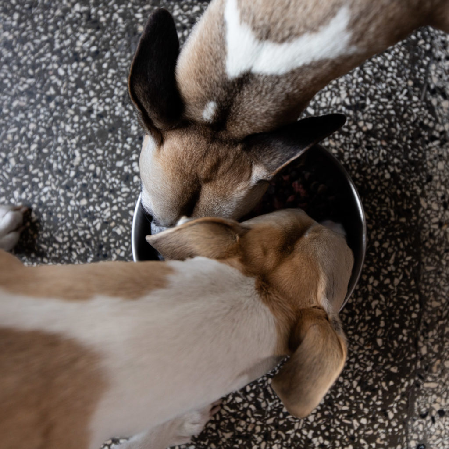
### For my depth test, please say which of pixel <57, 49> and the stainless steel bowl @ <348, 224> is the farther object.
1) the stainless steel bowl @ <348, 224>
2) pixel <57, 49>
2

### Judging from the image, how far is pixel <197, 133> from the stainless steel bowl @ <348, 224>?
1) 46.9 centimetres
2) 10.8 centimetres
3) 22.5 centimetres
3

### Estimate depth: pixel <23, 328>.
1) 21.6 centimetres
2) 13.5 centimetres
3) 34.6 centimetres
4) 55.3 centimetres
4

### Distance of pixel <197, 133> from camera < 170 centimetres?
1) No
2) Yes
2

